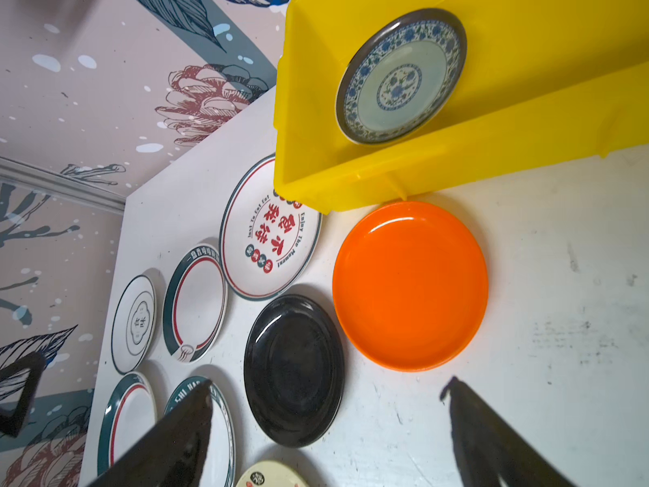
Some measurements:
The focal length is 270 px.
Q1. To reach the bright yellow rectangular plastic bin at (594, 105) from the image centre, should the gripper move towards or away from the image's right edge?
A1. towards

Q2. With x growing to the right, is centre_x minus the bright yellow rectangular plastic bin at (594, 105)'s x greater than zero?
A2. no

